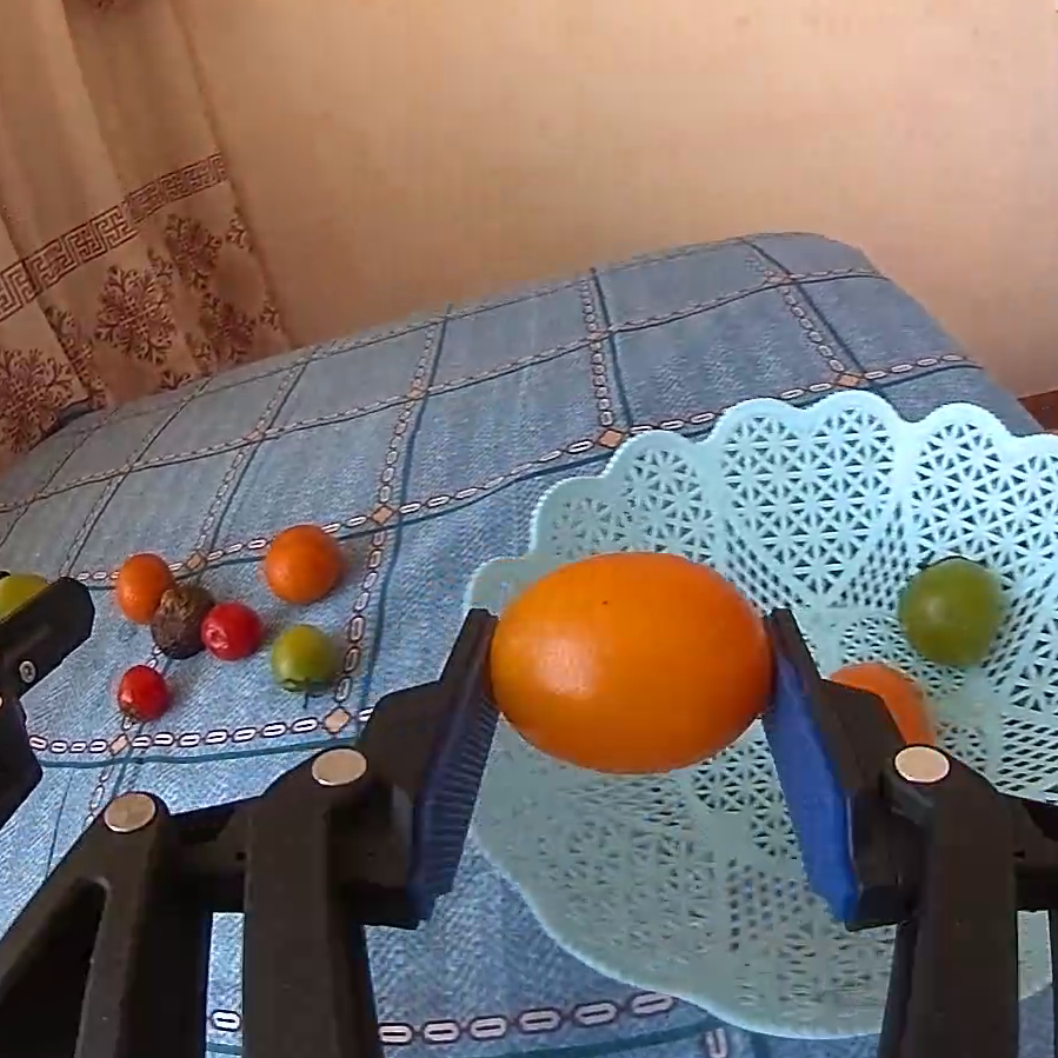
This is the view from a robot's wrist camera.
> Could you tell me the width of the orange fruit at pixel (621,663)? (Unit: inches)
1.7 inches
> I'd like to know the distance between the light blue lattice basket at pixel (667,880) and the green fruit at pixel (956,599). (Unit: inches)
4.7 inches
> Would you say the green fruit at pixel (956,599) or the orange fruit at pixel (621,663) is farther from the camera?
the green fruit
